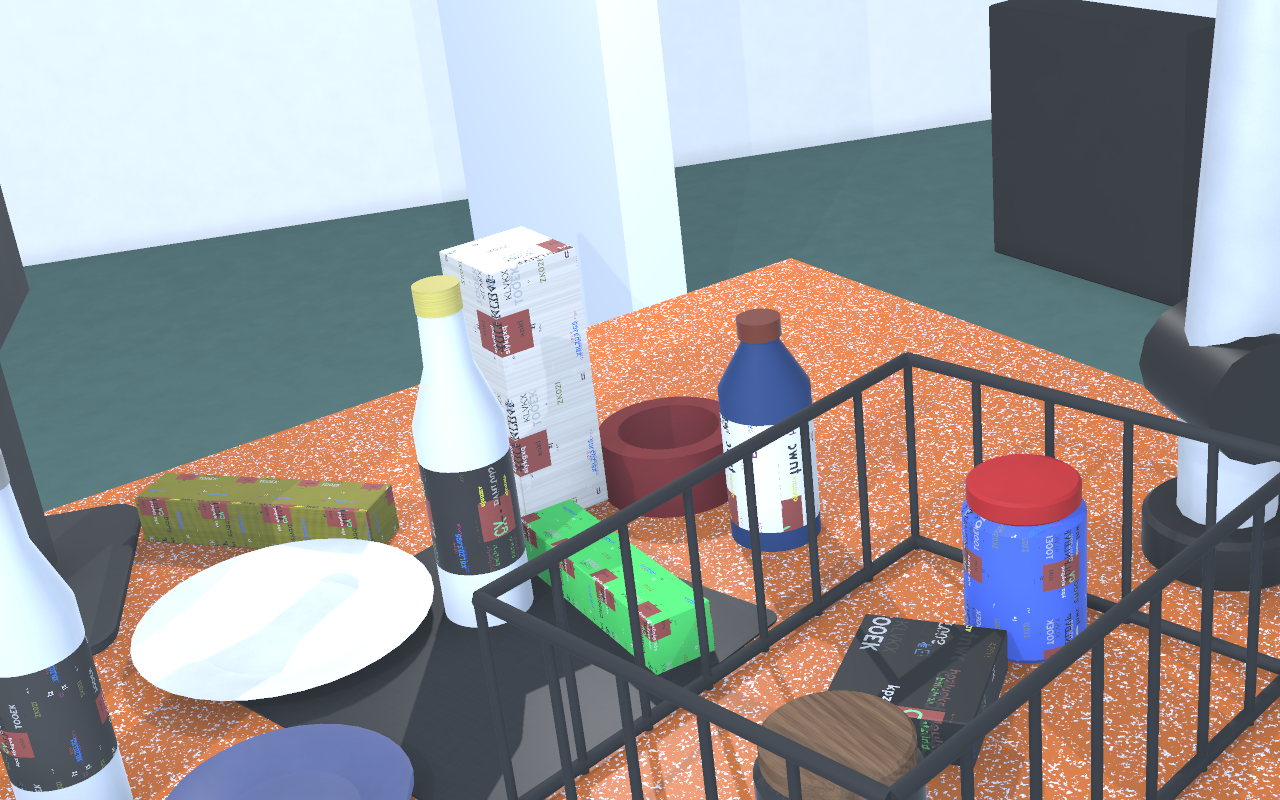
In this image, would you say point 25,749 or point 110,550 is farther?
point 110,550

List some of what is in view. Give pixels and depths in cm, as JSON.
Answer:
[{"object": "box", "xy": [606, 591], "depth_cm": 105.2}, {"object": "bottle", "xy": [754, 407], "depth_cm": 110.5}]

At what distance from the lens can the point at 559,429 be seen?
1.199m

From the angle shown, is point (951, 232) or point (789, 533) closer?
point (789, 533)

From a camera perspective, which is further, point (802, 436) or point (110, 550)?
point (110, 550)

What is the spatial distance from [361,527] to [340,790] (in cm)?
28.5

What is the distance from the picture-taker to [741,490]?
1139 mm

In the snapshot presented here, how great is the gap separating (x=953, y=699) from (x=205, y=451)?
231.2 centimetres

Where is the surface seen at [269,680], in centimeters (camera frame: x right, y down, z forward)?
(-23.3, 17.6, 104.7)

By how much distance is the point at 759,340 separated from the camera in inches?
43.38

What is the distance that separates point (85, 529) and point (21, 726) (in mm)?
394

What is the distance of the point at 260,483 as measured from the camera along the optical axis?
125.1 cm

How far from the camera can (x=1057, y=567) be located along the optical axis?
0.960m

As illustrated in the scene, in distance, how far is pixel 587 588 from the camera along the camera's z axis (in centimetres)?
107.8

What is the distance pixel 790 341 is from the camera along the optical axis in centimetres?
148.6

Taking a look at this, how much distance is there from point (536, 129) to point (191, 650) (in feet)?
6.224

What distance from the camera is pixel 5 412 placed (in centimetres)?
115.9

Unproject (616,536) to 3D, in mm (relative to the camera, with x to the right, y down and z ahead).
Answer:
(-16, 91, 1113)
